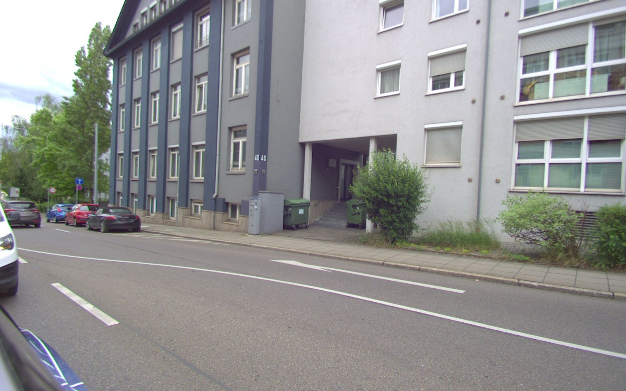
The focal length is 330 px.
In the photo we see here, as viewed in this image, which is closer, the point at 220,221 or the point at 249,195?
the point at 249,195

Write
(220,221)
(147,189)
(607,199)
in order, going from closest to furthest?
1. (607,199)
2. (220,221)
3. (147,189)

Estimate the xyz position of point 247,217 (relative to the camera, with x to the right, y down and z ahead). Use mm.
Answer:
(-2866, 1058, 15419)

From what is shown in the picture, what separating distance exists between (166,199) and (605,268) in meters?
21.3

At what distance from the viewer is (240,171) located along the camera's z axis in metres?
16.6

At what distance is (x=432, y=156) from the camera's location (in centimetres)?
1257

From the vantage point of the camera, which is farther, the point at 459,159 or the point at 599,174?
the point at 459,159

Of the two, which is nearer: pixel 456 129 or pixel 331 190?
pixel 456 129

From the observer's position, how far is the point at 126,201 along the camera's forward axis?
25309mm

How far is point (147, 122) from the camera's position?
23282mm

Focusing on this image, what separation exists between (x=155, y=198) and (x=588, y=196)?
75.9ft

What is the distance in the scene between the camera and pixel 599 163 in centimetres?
942

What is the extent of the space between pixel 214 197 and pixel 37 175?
38.5 metres

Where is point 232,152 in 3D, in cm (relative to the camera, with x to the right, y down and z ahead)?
(-398, -216, 1710)

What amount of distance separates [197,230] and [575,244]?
52.2 ft

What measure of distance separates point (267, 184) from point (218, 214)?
11.3 ft

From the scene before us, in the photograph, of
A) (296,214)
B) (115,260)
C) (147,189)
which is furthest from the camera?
(147,189)

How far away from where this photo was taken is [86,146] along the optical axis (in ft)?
116

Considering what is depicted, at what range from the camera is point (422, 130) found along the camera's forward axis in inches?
499

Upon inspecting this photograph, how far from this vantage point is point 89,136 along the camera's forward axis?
34.6 metres

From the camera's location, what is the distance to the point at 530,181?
10520mm

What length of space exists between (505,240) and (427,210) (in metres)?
2.76

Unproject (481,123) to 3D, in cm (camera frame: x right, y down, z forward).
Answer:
(601, -239, 1130)
